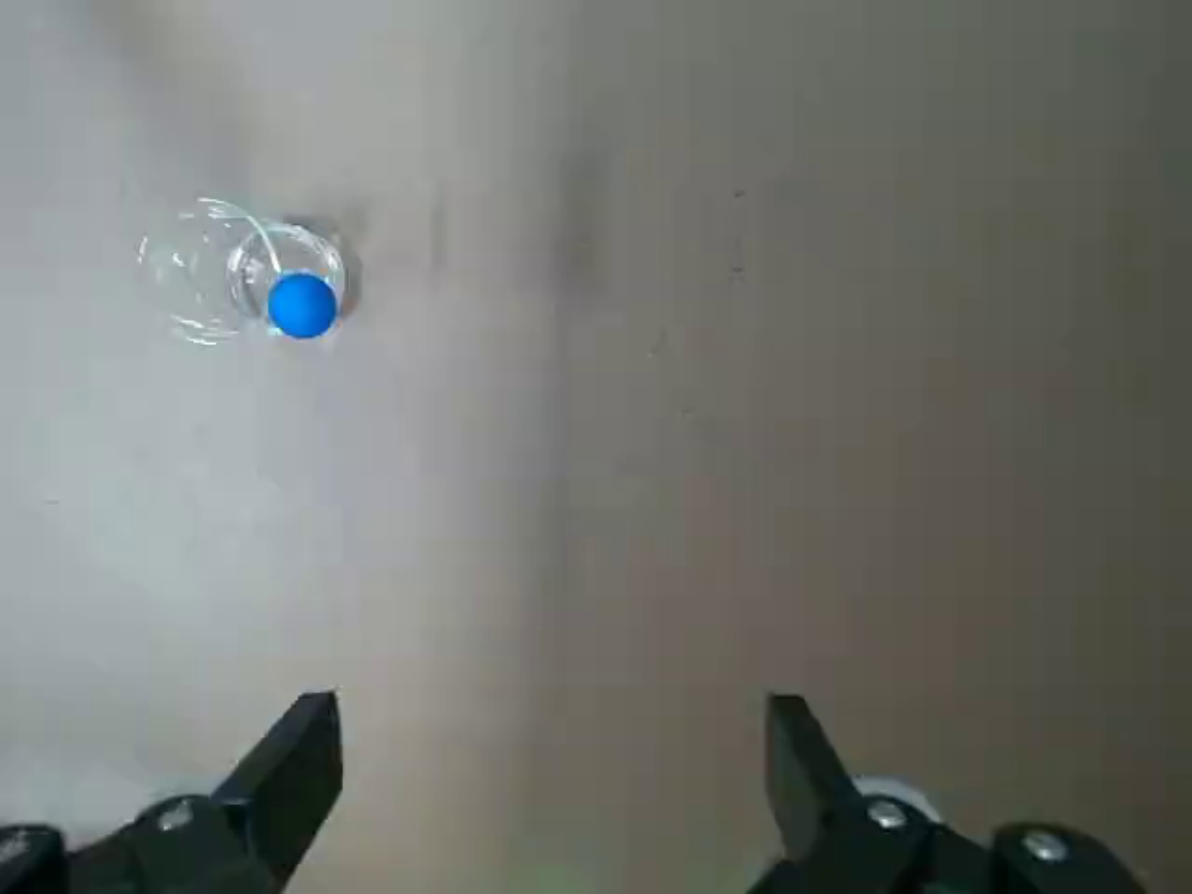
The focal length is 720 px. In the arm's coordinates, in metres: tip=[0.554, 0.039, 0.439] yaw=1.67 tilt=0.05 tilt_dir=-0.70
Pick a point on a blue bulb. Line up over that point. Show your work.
Blue bulb: pixel (304, 308)
Where the gripper would land: (609, 436)
Gap right in the image ≈ -0.186 m
Gap up in the image ≈ 0.100 m
Image right, in the arm's axes = (cos(yaw), sin(yaw)) = (cos(1.67), sin(1.67)) = (-0.099, 0.995)
Image up, in the arm's axes = (-sin(yaw), cos(yaw)) = (-0.995, -0.099)
Move = gap right * image right + gap up * image up = -0.186 * (-0.099, 0.995) + 0.100 * (-0.995, -0.099) = (-0.081, -0.195) m
Target = tip + move = (0.554, 0.039) + (-0.081, -0.195) = (0.473, -0.156) m
Length of the move = sqrt((-0.081)^2 + (-0.195)^2) = 0.211 m
Lined up before the move (within 0.02 m)? 0.211 >= 0.02, so no
